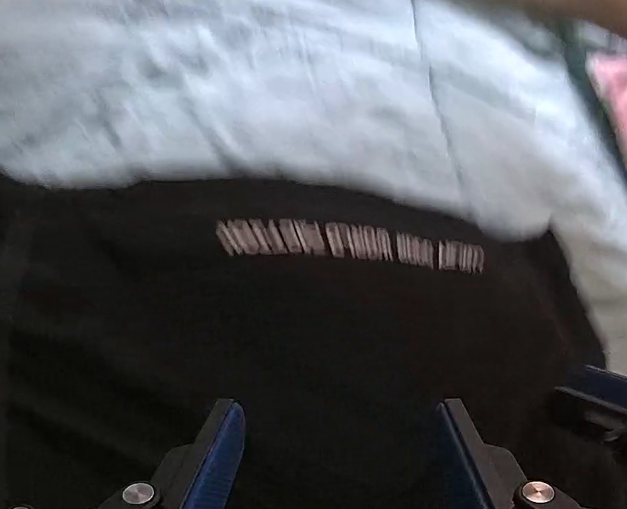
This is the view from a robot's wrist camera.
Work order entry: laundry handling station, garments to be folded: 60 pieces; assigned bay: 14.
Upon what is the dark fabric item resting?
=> The dark fabric item is resting on pale, light blue bedding.
What is the true 3D distance from the light blue quilt @ (141, 53) to the spot at pixel (585, 233)?
=> I'd say 58.1 cm.
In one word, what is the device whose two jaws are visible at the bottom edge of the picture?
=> Gripper
Let me know the depth of the spot at pixel (140, 176).
=> I'd say 29.9 cm.
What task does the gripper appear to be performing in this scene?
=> The gripper appears to be handling or arranging a piece of dark cloth, possibly in order to fold it.
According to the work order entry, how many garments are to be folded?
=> The work order entry states that 60 pieces are to be folded.
What is the distance between the camera and the light blue quilt @ (141, 53)?
=> 35.2 cm, roughly.
